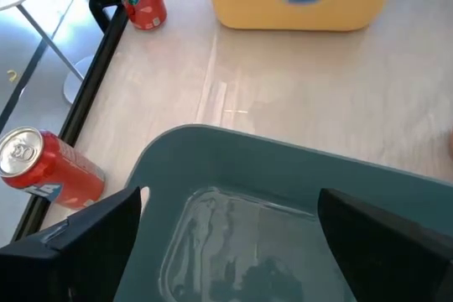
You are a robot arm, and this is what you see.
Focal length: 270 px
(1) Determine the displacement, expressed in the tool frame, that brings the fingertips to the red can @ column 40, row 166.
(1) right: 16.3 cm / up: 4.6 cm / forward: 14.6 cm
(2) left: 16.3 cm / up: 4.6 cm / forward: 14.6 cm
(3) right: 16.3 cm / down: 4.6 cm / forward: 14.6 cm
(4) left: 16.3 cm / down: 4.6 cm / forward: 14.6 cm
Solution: 4
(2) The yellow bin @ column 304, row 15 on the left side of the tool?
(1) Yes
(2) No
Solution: 2
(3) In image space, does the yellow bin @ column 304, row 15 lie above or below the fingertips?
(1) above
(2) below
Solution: 1
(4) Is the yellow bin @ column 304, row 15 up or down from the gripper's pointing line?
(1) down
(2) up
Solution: 2
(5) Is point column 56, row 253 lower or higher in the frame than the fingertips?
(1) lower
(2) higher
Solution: 1
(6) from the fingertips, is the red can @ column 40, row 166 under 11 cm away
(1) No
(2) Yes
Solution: 1
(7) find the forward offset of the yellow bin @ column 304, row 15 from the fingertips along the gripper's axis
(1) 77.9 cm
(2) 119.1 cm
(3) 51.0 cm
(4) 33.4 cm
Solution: 4
